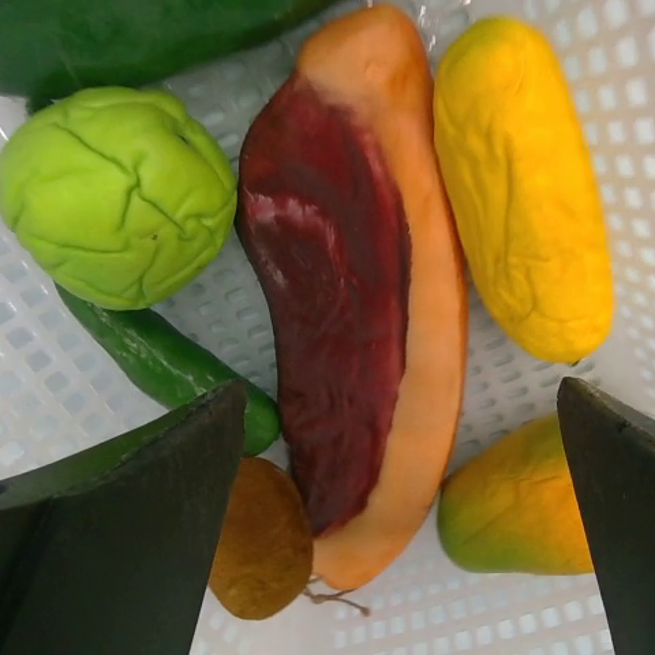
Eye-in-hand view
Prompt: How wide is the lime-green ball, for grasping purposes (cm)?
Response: 6.4

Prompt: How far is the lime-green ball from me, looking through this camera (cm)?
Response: 14.9

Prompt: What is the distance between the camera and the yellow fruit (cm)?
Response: 15.8

